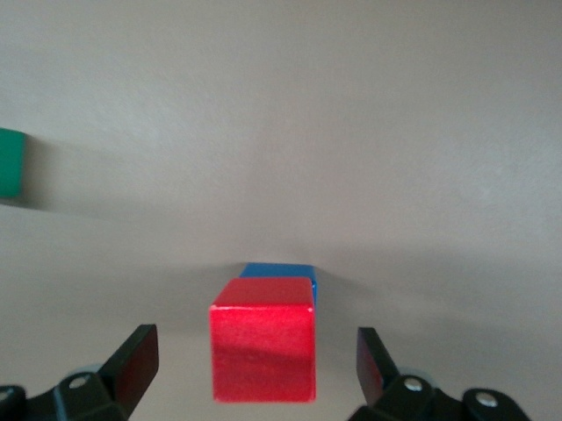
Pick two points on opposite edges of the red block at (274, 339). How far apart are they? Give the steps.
Physical span ~ 4.8 cm
Opposite edges: (211, 340), (314, 339)
Span in pixels = sqrt((314 - 211)**2 + (340 - 339)**2) = 103 px
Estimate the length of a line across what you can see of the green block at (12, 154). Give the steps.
Physical span ~ 4.9 cm
Opposite edges: (12, 131), (12, 196)
Span in pixels = 196 - 131 = 65 px
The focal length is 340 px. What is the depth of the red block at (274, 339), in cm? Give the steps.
Distance = focal length * physical span / span in pixels = 340 * 4.8 / 103 = 15.8 cm
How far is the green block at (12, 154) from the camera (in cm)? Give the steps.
Distance = focal length * physical span / span in pixels = 340 * 4.9 / 65 = 25.6 cm
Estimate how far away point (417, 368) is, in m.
0.26
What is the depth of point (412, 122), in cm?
24.6
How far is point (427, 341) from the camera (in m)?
0.25
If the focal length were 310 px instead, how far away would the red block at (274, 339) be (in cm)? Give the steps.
Distance = focal length * physical span / span in pixels = 310 * 4.8 / 103 = 14.4 cm
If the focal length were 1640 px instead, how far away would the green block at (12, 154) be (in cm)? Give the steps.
Distance = focal length * physical span / span in pixels = 1640 * 4.9 / 65 = 123.6 cm
